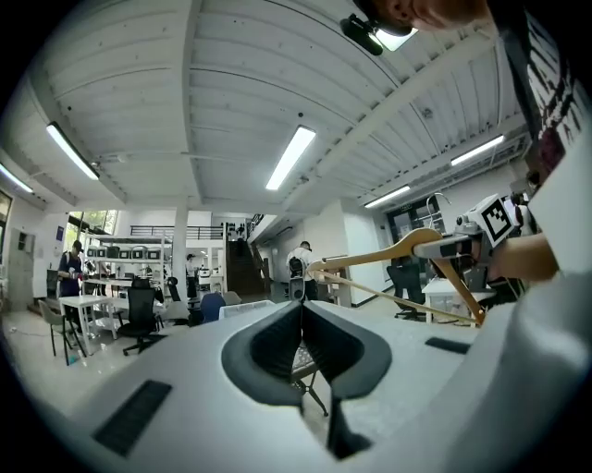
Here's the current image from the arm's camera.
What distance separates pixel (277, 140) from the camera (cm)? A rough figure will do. Approximately 169 cm.
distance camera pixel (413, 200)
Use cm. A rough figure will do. About 347 cm from the camera.
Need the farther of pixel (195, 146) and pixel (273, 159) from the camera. Pixel (273, 159), by depth.
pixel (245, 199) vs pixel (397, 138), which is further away Pixel (245, 199) is deeper.
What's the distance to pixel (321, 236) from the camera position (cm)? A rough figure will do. Roughly 419 cm from the viewpoint.
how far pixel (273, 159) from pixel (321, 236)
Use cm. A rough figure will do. 272 cm
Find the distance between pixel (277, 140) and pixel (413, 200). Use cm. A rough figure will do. Estimated: 416 cm.
